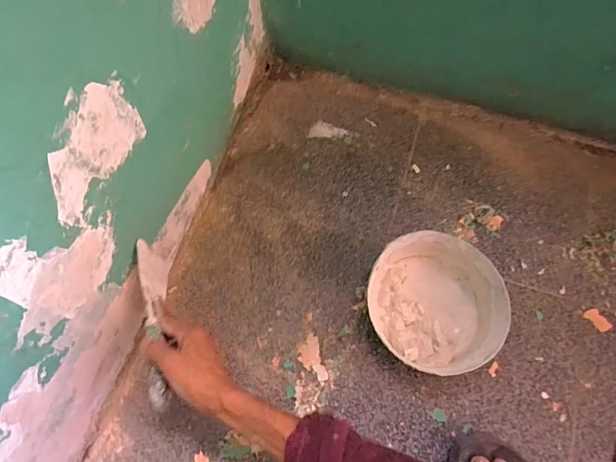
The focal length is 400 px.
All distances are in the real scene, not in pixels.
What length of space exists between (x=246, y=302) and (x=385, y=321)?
0.21 meters

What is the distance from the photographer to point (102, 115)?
15.32 inches

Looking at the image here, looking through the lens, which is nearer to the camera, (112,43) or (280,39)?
(112,43)

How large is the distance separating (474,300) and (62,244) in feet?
1.76

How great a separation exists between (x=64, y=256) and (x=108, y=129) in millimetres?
132

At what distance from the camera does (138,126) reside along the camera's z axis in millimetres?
448

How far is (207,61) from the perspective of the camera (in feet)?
1.84

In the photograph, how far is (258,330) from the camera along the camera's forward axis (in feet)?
1.95

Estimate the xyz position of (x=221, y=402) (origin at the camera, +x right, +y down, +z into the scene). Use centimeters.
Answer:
(-9.0, 17.8, 42.0)

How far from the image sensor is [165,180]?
1.769ft

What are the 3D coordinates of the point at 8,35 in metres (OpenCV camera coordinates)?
(-0.209, -0.136, 0.281)

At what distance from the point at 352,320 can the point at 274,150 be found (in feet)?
1.05

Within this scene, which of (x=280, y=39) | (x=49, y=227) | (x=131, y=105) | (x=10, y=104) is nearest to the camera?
(x=10, y=104)

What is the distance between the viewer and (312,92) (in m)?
0.76

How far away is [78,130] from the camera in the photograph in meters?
0.37

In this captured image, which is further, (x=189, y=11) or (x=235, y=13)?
(x=235, y=13)

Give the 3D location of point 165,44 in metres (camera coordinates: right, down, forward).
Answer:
(-0.160, -0.210, 0.454)

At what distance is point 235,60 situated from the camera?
2.122 ft

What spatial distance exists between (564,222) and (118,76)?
0.66m

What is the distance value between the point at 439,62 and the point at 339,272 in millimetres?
436

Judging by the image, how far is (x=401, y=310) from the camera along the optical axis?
583 millimetres

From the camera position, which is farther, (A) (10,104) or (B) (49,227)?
(B) (49,227)

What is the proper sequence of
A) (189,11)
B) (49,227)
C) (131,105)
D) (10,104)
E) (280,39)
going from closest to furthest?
(10,104) < (49,227) < (131,105) < (189,11) < (280,39)
